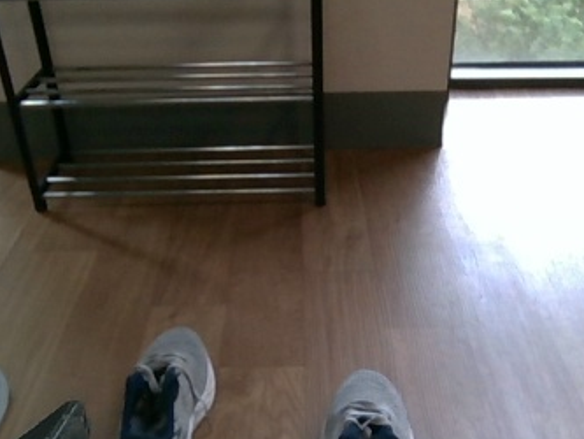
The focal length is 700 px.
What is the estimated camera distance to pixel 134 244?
115.7 centimetres

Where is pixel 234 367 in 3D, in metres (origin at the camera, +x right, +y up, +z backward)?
(-0.073, -0.188, -0.876)

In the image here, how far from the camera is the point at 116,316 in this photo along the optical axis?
0.976 m

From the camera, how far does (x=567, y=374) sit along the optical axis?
85.3 cm

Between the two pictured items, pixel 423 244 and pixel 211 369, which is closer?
pixel 211 369

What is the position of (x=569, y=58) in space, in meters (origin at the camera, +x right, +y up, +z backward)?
(0.703, 0.405, -1.767)

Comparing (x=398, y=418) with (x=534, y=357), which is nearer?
(x=398, y=418)

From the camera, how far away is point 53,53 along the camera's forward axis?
130.1cm

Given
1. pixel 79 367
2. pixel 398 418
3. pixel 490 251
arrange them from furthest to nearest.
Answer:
pixel 490 251 > pixel 79 367 > pixel 398 418

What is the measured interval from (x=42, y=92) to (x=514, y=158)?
933mm

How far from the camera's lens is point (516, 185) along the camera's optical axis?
1338mm

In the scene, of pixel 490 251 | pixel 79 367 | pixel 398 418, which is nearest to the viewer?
pixel 398 418

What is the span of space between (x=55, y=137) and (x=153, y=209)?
11.24 inches

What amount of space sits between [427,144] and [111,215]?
63.6 cm

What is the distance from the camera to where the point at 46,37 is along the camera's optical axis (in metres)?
1.289

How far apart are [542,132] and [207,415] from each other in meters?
1.107

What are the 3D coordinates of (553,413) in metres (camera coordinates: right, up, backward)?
(0.308, -0.229, -0.795)

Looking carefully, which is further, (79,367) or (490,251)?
(490,251)

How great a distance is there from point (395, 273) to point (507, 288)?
0.556ft

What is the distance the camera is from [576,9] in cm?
170.3

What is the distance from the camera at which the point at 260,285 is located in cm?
104.4

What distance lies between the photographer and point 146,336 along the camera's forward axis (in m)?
0.938

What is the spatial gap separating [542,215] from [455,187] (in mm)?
181
